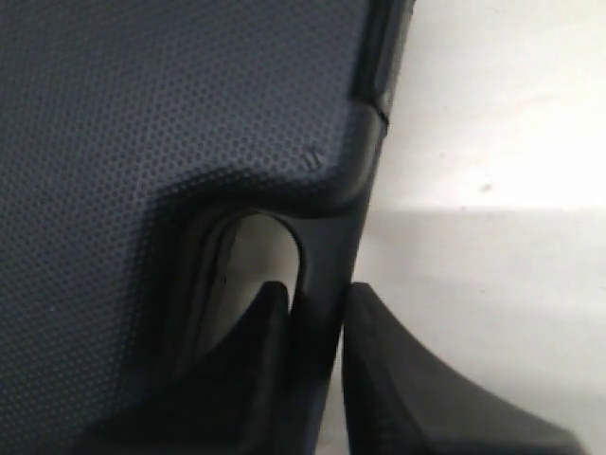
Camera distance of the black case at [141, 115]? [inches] 3.9 inches
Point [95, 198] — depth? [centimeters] 10.1 centimeters
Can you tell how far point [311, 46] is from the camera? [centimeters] 9.2 centimeters
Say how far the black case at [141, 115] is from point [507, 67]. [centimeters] 12.1 centimeters
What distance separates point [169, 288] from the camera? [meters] 0.102 meters
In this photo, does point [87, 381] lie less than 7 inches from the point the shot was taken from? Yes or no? yes
